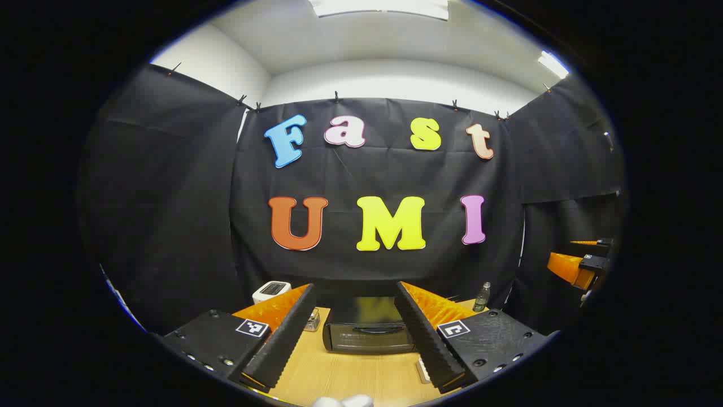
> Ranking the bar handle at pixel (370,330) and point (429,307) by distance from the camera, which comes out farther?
bar handle at pixel (370,330)
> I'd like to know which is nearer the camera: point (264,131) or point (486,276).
point (486,276)
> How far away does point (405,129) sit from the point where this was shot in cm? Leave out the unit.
94.5
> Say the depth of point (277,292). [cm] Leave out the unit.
63.0
